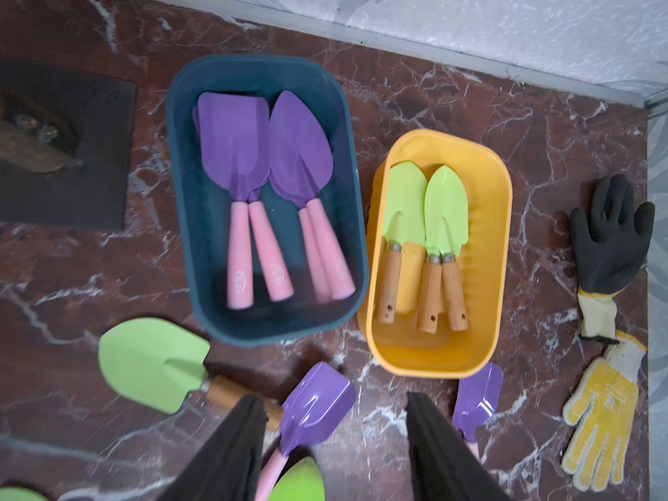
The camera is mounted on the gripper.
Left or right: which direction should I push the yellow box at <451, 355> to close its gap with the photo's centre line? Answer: Left.
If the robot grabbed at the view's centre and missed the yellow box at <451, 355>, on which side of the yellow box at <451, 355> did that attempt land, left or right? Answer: Left.
